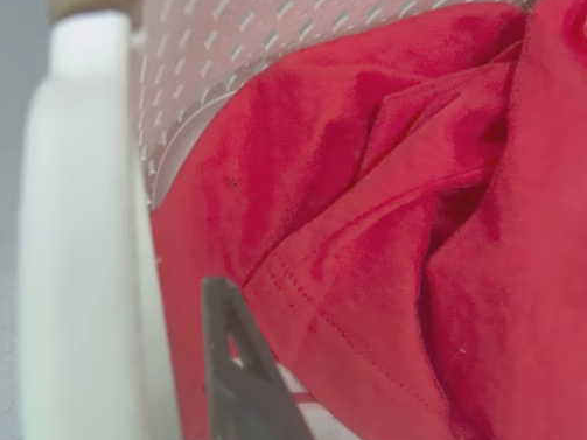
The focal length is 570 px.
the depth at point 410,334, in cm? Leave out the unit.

17.5

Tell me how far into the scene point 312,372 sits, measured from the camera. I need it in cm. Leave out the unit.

18.2

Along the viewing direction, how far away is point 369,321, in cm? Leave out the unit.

17.8

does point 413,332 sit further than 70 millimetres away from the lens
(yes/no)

Yes

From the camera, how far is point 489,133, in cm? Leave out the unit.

18.2

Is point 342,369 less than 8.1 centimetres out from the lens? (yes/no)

No

